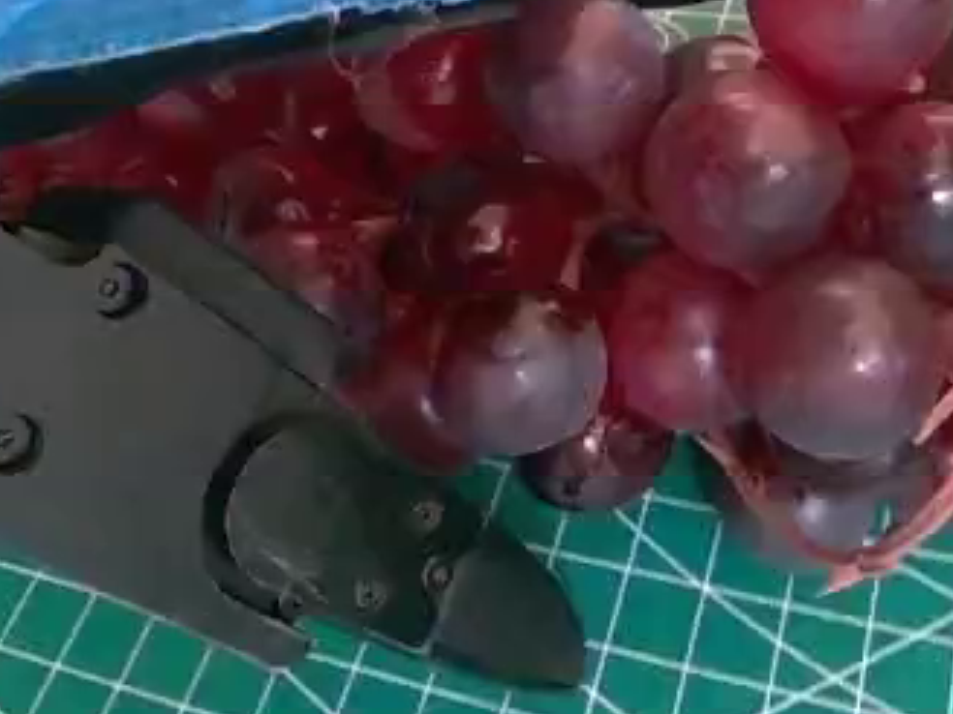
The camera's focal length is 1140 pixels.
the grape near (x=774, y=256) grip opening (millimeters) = 19
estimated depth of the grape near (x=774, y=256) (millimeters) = 104
